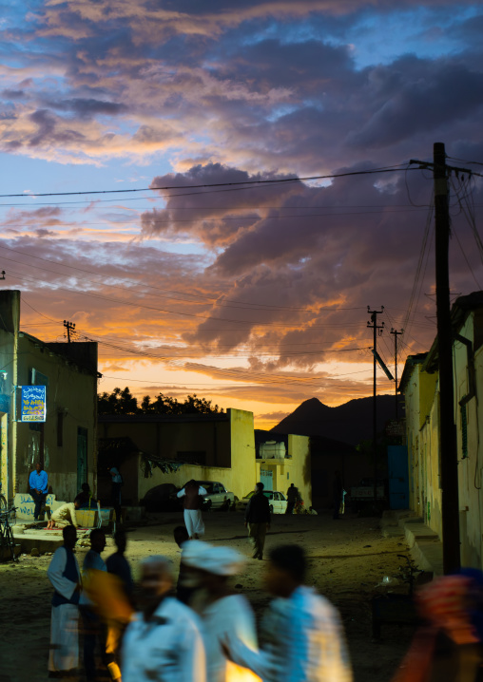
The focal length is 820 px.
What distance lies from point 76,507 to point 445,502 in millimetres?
12248

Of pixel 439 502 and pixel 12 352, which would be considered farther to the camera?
pixel 12 352

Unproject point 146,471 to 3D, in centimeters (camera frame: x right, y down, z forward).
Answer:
(-463, 640, 4000)

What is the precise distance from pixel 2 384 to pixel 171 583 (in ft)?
65.7

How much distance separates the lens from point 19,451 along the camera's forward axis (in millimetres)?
24375

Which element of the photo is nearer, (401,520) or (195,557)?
(195,557)

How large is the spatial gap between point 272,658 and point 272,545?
17641 millimetres

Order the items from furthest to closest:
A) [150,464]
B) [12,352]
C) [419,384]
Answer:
[150,464], [419,384], [12,352]

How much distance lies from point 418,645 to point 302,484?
62.1 meters

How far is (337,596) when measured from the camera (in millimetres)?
13023

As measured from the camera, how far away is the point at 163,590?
4.39 m

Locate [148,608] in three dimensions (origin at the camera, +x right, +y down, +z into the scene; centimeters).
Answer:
(-48, 140, 427)

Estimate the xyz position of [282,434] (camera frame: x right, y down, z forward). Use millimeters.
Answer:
(3350, 7585, 66188)

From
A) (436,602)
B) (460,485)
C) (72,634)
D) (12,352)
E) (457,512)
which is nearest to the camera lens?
(436,602)

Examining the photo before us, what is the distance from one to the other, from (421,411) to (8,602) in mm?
19723

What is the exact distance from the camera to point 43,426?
27.0 meters

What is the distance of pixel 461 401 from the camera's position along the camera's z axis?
13914mm

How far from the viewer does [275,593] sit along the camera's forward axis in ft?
13.7

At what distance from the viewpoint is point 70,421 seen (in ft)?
102

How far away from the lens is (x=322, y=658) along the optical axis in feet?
12.8

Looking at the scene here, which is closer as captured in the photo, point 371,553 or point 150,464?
point 371,553

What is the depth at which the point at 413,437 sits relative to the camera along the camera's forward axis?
109 feet

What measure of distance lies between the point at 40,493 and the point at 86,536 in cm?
341
